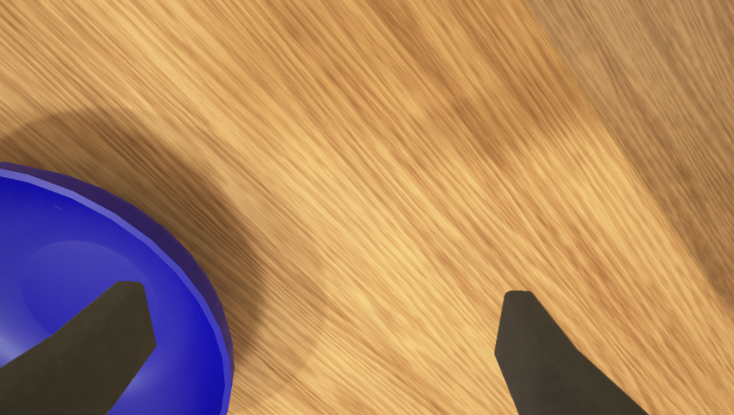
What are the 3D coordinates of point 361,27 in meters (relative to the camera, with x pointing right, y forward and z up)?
(-0.002, 0.171, 0.076)

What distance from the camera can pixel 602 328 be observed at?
22.8 centimetres

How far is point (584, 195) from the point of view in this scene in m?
0.199

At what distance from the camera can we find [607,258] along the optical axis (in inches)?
8.32

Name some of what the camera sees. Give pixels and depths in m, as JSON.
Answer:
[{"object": "bowl", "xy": [88, 258], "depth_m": 0.209}]

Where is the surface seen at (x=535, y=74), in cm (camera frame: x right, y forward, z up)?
(7.3, 17.8, 5.8)

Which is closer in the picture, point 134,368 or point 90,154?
point 134,368

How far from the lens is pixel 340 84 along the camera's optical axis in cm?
18.0

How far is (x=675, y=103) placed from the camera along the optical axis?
1.059 m

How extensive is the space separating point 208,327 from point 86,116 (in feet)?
0.379

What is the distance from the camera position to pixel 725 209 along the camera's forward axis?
116.9 centimetres

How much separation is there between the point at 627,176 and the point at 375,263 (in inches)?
5.08

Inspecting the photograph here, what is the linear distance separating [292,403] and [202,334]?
0.076 m

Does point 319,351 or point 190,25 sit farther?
point 319,351

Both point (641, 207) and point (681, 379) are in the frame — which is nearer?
point (641, 207)

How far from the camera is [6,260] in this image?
20.9 centimetres

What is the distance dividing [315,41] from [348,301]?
0.432 ft

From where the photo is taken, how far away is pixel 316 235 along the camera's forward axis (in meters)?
0.208
